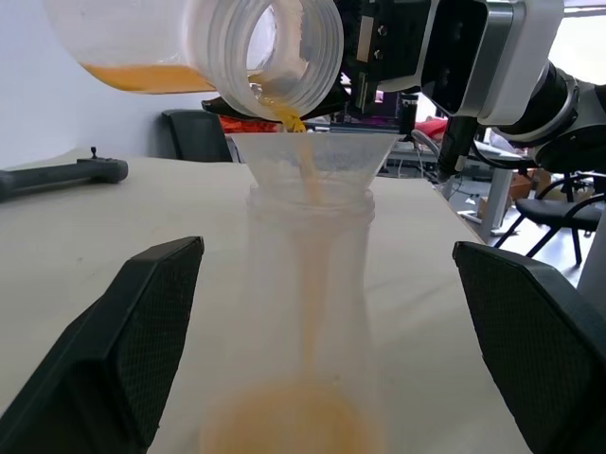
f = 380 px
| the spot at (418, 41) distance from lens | 6.4 inches |
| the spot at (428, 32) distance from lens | 6.3 inches |
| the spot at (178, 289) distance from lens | 3.2 inches |
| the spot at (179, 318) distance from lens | 3.2 inches |
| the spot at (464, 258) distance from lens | 3.8 inches |
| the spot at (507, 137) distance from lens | 11.7 inches |
